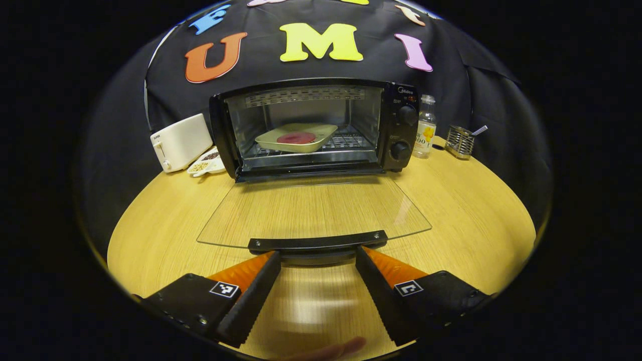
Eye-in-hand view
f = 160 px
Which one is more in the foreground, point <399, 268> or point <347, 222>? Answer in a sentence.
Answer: Checking point <399, 268> against point <347, 222>, the one with less depth is point <399, 268>.
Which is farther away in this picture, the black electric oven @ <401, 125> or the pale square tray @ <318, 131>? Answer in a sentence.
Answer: Looking at the black electric oven @ <401, 125> and the pale square tray @ <318, 131>, the one further back is the pale square tray.
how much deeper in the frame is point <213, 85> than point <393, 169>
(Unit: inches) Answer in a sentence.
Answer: Relative to point <393, 169>, point <213, 85> is further back by 5.8 inches.
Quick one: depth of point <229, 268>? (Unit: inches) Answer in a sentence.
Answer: From the lens, point <229, 268> is about 3.6 inches away.
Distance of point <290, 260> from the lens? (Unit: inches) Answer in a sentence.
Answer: The distance between the lens and point <290, 260> is 5.4 inches.
